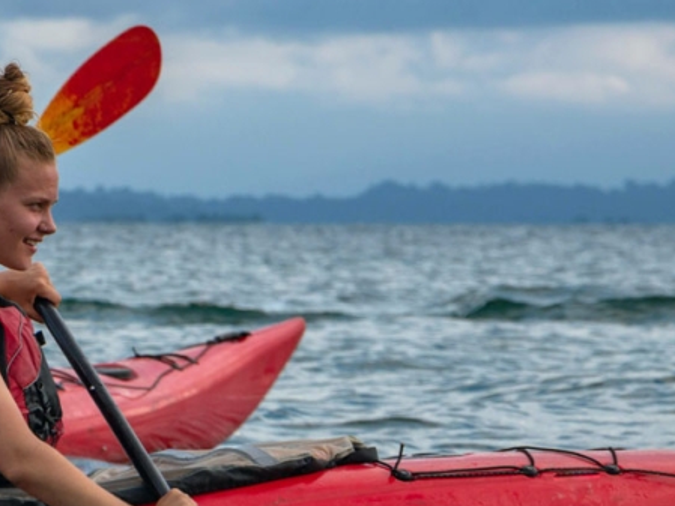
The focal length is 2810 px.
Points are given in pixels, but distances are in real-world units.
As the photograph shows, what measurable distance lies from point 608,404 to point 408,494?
10004mm

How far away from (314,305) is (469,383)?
19090 mm

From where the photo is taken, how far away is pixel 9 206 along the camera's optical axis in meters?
6.43

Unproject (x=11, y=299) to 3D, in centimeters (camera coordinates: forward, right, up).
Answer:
(812, -95, -13)

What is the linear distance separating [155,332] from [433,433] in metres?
15.3

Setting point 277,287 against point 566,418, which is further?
point 277,287

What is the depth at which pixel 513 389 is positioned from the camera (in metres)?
19.5

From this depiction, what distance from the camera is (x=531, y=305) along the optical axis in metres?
38.3

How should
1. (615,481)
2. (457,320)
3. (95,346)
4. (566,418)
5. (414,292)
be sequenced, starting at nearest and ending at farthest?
(615,481) → (566,418) → (95,346) → (457,320) → (414,292)

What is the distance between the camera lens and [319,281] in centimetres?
5544

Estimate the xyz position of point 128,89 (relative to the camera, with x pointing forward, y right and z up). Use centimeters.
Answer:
(939, -70, 55)

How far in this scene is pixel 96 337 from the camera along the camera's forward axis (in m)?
29.2

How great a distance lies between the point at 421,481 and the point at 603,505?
0.53 m

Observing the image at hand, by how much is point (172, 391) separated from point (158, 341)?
47.8 feet

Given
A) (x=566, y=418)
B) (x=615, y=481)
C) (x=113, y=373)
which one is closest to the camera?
(x=615, y=481)

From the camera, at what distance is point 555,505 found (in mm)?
8020

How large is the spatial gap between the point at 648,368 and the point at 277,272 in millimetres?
44398

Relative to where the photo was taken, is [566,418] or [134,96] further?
[566,418]

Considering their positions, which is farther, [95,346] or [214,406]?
[95,346]

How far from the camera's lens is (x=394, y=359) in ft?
77.5

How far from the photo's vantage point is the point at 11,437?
6386 millimetres

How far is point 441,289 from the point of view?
4979 cm

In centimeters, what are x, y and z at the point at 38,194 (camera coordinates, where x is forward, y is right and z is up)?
(647, -69, 14)
